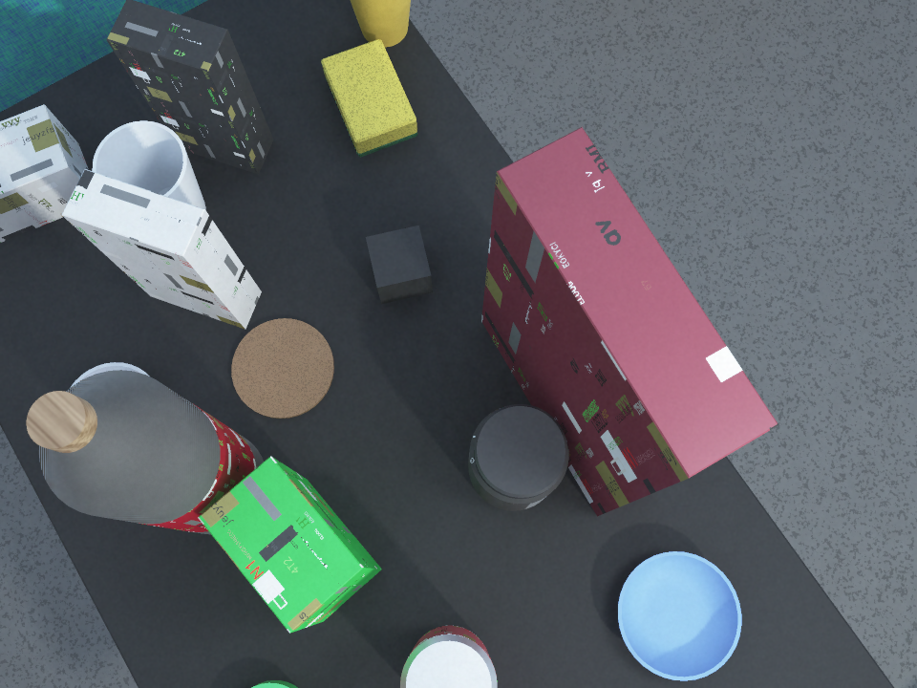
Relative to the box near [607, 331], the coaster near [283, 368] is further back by 11.9 inches.
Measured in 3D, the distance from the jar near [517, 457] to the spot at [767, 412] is 9.2 inches.
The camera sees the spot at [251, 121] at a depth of 30.3 inches.
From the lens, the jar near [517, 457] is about 25.9 inches away.
